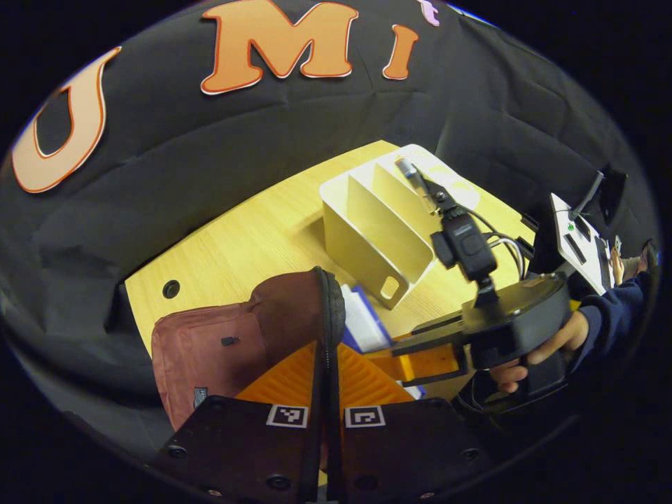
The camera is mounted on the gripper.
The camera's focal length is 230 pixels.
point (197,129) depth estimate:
30.9 cm
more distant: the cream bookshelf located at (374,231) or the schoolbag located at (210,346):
the cream bookshelf
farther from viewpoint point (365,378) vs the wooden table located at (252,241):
the wooden table located at (252,241)
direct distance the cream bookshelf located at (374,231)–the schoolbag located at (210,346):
40.9 cm
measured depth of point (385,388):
8.5 cm
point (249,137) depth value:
42.4 cm
